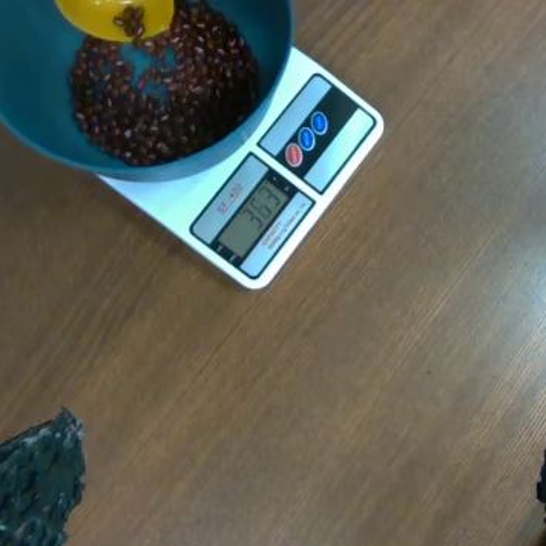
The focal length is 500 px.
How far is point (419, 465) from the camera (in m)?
0.330
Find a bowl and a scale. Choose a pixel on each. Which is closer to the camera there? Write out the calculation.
Bowl: at (22, 37), depth ~ 28.2 cm
Scale: at (244, 209), depth ~ 32.9 cm
Compare the depths: 28.2 < 32.9
Closer to the camera: bowl
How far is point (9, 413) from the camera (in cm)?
32.1
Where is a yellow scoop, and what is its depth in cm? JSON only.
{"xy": [100, 25], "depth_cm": 29.8}
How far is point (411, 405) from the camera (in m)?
0.335
